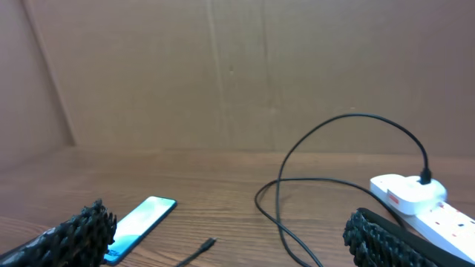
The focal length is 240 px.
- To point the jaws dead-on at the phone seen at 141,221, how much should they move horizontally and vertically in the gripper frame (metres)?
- Move 0.176 metres to the left and 0.263 metres down.
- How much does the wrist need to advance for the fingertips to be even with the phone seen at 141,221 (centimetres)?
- That'd be 26.3 centimetres.
